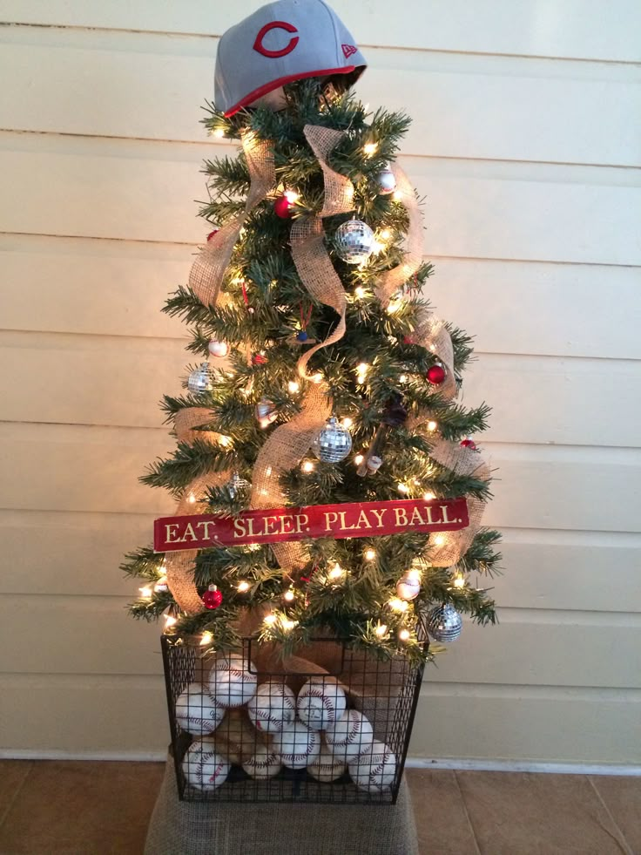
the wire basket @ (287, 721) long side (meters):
0.35
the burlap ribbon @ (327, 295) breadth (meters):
0.05
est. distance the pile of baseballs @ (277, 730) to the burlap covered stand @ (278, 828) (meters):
0.18
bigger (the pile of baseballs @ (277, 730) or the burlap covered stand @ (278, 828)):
burlap covered stand
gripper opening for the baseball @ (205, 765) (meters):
0.08
